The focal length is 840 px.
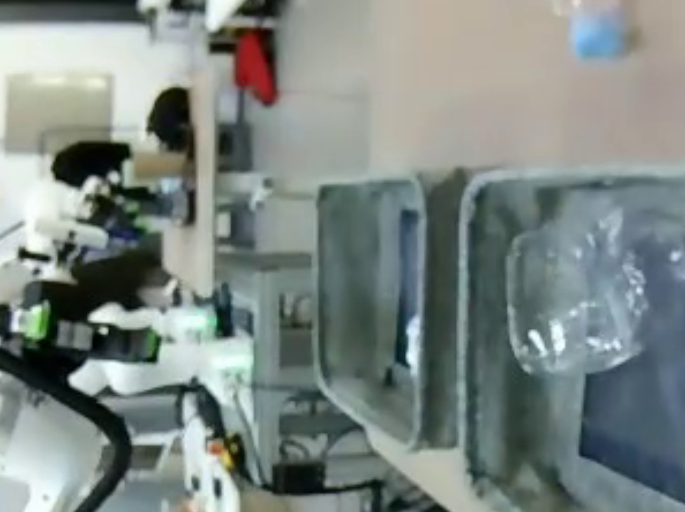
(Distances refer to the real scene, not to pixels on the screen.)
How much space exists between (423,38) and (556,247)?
35.1 centimetres

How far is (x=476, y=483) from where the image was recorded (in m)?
0.552

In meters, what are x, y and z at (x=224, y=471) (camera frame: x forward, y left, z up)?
(2.321, 0.336, -0.607)

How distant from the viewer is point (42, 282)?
72.6 centimetres

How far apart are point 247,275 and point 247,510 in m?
0.657

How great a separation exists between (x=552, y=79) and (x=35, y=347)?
18.92 inches

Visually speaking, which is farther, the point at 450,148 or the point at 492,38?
the point at 450,148

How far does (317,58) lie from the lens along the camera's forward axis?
4244 mm

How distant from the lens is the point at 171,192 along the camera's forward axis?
8.118 feet

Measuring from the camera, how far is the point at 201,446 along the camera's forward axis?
103.72 inches

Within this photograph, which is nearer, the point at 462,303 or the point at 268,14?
the point at 462,303

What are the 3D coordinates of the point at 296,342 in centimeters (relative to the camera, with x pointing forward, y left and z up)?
(234.1, 12.9, -23.9)

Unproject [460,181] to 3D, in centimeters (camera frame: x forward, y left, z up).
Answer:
(63.0, -8.8, 5.7)

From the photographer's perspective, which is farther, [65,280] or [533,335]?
[65,280]

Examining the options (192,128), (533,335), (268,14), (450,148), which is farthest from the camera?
(268,14)

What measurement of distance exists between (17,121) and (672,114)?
582.6 centimetres

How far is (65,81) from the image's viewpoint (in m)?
5.785

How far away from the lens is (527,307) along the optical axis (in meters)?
0.565

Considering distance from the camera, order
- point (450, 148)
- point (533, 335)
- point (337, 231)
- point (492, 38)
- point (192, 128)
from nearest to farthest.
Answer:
point (533, 335) < point (492, 38) < point (450, 148) < point (337, 231) < point (192, 128)

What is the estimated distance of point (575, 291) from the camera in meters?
0.553

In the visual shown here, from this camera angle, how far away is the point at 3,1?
222.75 inches

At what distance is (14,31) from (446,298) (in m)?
5.843
